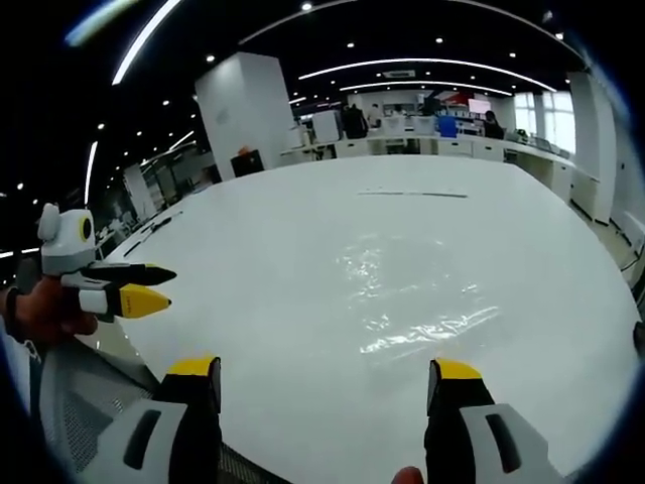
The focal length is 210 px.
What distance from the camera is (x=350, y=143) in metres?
2.053

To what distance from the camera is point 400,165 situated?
0.767m

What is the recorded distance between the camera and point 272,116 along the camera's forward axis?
7.513 ft

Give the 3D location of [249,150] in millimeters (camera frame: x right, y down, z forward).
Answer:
(-934, -1363, 2340)

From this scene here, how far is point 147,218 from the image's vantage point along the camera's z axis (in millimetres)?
3741

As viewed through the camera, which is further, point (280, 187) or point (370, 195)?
point (280, 187)

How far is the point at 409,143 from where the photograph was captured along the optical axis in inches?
141.80

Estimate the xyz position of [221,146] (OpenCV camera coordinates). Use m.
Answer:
(-1.365, -1.496, 2.335)

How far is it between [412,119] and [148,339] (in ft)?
8.527

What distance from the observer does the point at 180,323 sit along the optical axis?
269 millimetres

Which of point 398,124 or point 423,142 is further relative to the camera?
point 423,142

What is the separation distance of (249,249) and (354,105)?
2269 millimetres

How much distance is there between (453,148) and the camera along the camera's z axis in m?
1.657

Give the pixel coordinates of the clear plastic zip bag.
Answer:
(413, 297)

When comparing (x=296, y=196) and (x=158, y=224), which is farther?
(x=158, y=224)

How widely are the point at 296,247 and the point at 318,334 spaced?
195 mm

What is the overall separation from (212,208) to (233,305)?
71.5 cm

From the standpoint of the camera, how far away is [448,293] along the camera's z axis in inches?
8.72
